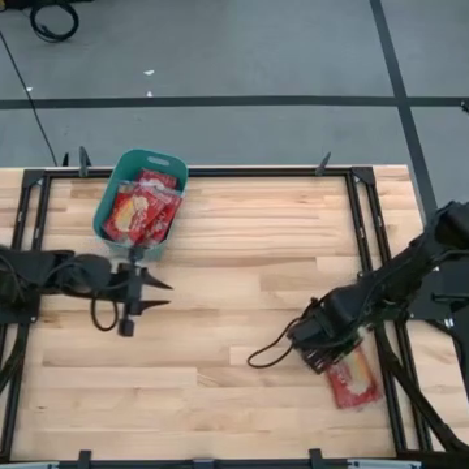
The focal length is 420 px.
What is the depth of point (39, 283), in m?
0.732
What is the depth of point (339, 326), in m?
0.772
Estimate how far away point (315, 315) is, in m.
0.822
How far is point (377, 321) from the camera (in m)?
0.909
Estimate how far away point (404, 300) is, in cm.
90.7
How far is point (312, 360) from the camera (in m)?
0.895
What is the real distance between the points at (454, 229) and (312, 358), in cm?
38.9
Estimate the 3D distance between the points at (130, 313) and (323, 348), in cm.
43.2
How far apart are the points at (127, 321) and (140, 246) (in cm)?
14.4
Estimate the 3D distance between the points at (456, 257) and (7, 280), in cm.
86.0
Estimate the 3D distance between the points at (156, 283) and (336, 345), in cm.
41.1
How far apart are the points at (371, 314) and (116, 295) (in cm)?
56.0
